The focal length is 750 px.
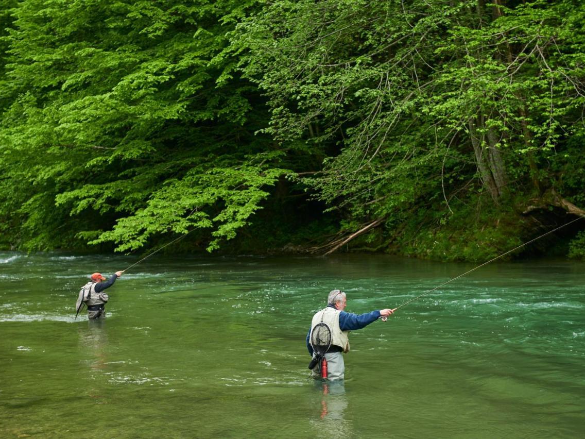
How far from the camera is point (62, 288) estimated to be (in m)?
17.3

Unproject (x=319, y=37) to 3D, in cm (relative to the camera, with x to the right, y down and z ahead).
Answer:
(63, -433, 1788)

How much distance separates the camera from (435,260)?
20.4 metres

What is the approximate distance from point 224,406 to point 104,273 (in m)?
14.3

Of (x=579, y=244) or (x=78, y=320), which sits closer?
(x=78, y=320)

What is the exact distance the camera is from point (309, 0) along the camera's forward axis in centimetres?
1752

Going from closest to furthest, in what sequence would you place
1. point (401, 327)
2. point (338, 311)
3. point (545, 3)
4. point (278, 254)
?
point (338, 311)
point (401, 327)
point (545, 3)
point (278, 254)

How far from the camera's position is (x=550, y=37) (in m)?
15.4

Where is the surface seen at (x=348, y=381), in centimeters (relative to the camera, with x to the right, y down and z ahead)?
(59, 172, 797)

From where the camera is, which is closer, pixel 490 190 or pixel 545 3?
pixel 545 3

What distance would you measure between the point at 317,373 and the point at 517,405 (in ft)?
6.87

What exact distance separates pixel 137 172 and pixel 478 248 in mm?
11432

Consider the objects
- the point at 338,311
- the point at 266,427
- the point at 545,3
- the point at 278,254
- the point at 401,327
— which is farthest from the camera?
the point at 278,254

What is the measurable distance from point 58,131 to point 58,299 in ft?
26.3

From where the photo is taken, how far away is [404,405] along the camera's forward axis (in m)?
7.00

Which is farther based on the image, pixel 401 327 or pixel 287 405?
pixel 401 327

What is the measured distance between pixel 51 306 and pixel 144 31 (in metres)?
11.0

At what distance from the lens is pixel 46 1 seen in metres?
25.4

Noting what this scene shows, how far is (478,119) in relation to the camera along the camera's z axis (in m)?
19.2

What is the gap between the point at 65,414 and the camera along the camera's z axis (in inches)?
265

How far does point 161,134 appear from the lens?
2417cm

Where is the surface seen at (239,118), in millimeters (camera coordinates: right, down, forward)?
(-1601, -3023, 22468)

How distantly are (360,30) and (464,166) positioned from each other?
17.3 ft
